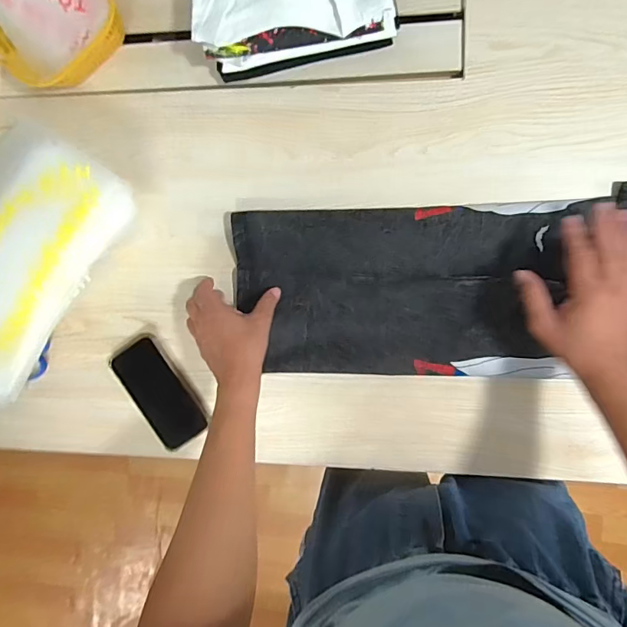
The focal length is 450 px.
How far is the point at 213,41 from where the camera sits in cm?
53.0

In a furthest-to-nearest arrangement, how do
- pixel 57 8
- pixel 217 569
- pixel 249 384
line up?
pixel 57 8, pixel 249 384, pixel 217 569

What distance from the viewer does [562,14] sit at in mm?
514

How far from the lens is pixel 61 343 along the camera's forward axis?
2.346 ft

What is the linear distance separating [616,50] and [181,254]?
0.62 meters

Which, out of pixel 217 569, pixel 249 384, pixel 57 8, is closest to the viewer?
pixel 217 569

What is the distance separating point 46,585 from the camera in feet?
5.79

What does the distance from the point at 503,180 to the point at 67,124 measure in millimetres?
587

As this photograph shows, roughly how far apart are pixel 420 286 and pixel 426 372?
0.11m

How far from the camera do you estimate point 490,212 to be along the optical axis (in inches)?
21.65

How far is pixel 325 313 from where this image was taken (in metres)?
0.62

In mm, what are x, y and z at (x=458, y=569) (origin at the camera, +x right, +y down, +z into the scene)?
(140, 242, 440)

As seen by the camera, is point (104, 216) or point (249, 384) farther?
point (104, 216)

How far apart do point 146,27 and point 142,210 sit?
0.853 feet

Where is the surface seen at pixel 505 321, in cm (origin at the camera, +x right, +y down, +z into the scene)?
(24.6, 0.9, 56.2)

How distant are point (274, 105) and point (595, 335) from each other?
481 millimetres

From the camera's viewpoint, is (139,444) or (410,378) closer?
(410,378)

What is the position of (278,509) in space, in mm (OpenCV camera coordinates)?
(-99, 586, 1422)

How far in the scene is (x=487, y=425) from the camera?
60.3 centimetres

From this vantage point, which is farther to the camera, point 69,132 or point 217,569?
point 69,132

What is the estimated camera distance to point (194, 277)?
0.65 meters

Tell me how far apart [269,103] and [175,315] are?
327 mm

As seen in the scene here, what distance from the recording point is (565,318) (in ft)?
1.49
